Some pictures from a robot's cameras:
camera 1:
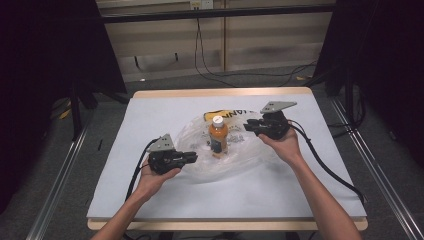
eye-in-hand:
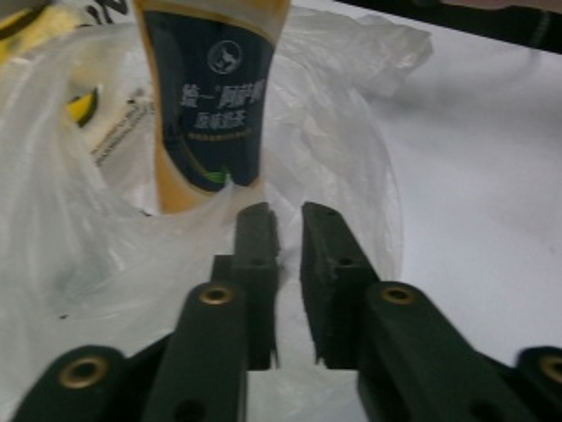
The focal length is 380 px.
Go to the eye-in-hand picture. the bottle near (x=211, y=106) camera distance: 151 mm.
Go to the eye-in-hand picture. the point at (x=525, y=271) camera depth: 216 mm.
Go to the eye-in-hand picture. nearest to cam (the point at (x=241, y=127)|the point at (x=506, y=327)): The point at (x=241, y=127).
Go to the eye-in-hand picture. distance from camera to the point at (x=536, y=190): 267 mm.
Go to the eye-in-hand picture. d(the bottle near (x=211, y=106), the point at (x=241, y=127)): 18 mm.
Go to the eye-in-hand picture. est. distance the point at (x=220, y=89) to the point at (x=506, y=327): 172 mm.
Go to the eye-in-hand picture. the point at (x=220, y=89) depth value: 146 mm.
